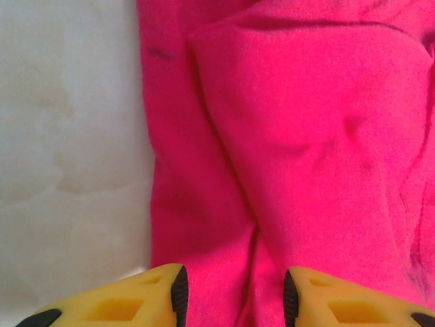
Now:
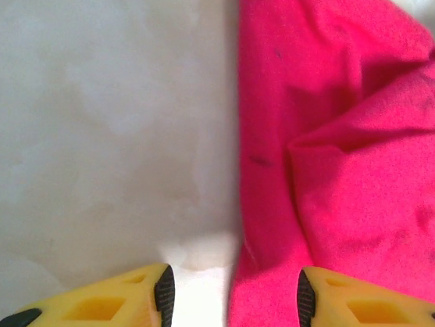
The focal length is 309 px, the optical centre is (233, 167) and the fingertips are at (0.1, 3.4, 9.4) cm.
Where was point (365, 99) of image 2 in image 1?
out of view
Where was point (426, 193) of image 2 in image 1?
[351, 97]
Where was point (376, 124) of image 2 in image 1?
[285, 13]
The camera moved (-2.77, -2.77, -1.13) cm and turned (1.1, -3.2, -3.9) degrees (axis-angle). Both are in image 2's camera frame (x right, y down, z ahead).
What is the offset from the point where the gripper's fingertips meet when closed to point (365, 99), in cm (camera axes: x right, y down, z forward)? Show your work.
Same point in image 1: out of view, so can't triangulate
Depth ≈ 11.0 cm
Right of the camera = (x - centre x) · depth / focal length = (365 - 233) · 11.0 / 309 = 4.7 cm
Down from the camera = (y - centre y) · depth / focal length = (99 - 167) · 11.0 / 309 = -2.4 cm
Offset = (right, down, depth) - fingertips = (4.7, -2.4, 11.0) - (0.1, 3.4, 9.4) = (4.6, -5.8, 1.6) cm
Between the fingers? no
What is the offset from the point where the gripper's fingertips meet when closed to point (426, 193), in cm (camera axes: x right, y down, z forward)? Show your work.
Same point in image 1: (351, 97)
Lens distortion: small
With the camera's turn undone = (351, 97) rotated by (-1.1, 3.2, 3.9) degrees = (375, 111)
Disparity in y = 111 - 193 = -82 px
Pixels from centre = 111 - 167 = -56 px
Depth = (focal length · move down - pixels from centre · move ahead) / disparity = (309 · (-2.77) - (-56) · (-1.13)) / (-82) = (-855.93 - 63.28) / (-82) = -919.21 / (-82) = 11.2 cm
Right of the camera = (x - centre x) · depth / focal length = (426 - 233) · 11.2 / 309 = 7.0 cm
Down from the camera = (y - centre y) · depth / focal length = (193 - 167) · 11.2 / 309 = 0.9 cm
Offset = (right, down, depth) - fingertips = (7.0, 0.9, 11.2) - (0.1, 3.4, 9.4) = (6.9, -2.5, 1.8) cm
Between the fingers? no
